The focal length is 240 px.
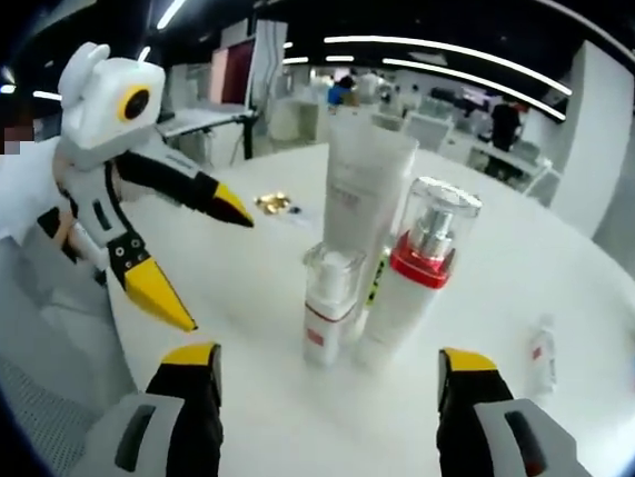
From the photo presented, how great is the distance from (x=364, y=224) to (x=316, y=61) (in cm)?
502.4

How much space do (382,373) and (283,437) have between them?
107mm

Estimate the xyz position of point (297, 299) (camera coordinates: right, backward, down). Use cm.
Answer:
(-2.3, -25.5, 6.8)

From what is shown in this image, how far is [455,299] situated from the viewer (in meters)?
0.26

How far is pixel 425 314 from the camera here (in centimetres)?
13.3

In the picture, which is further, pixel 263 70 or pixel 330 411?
pixel 263 70

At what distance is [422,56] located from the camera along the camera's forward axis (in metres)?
3.00

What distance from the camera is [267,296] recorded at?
25.7 centimetres

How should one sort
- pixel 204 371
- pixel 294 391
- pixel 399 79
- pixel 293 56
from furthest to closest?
1. pixel 293 56
2. pixel 399 79
3. pixel 294 391
4. pixel 204 371

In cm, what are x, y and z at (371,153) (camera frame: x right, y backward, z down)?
(3.0, -12.4, -4.7)

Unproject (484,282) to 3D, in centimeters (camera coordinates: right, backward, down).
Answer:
(25.0, -28.6, 6.7)

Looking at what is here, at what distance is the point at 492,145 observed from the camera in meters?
2.08

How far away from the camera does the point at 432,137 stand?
5.275 feet

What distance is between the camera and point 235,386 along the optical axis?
16.8cm

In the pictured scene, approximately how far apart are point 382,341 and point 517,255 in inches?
16.02

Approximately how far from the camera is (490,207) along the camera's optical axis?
20.64 inches

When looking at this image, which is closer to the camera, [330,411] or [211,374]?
[211,374]

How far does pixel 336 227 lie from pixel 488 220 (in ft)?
1.63

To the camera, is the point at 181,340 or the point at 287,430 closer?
the point at 287,430

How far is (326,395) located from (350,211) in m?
0.15

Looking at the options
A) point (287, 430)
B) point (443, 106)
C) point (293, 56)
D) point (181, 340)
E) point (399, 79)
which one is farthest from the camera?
point (293, 56)

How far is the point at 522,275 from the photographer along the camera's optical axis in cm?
30.1

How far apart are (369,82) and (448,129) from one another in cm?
216.5
